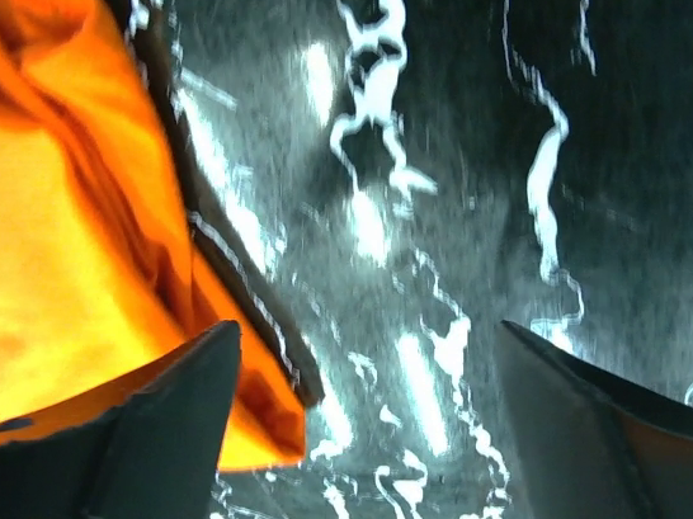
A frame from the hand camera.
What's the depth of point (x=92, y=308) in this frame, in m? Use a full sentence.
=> Point (x=92, y=308) has a depth from the camera of 0.173 m.
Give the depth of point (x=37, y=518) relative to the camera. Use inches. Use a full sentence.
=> Relative to the camera, point (x=37, y=518) sits at a depth of 2.5 in.
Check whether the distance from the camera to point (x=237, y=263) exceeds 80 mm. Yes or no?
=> yes
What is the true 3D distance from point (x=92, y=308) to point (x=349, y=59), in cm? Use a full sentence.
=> The 3D distance between point (x=92, y=308) and point (x=349, y=59) comes to 12.0 cm.
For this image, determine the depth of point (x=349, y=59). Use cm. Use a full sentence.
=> The distance between the lens and point (x=349, y=59) is 12.7 cm.
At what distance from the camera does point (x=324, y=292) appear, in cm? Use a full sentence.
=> Point (x=324, y=292) is at a depth of 17.9 cm.
